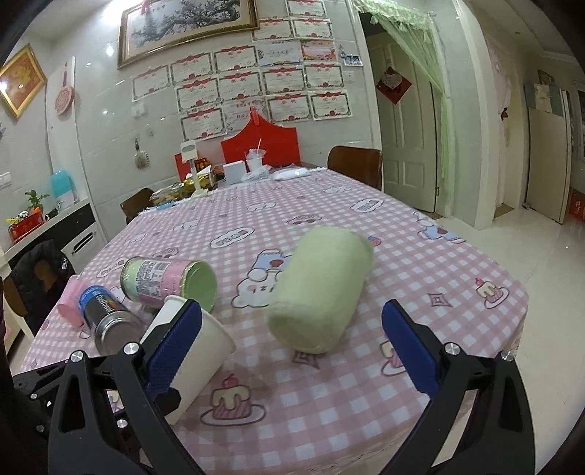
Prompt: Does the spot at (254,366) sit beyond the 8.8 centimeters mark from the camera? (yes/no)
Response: Yes.

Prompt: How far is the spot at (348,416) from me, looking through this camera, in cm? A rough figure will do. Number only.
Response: 12

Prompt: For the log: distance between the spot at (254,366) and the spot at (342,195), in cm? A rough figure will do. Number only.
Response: 47

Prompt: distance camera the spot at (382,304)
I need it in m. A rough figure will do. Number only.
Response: 0.22

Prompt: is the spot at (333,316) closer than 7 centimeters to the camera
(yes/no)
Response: No.

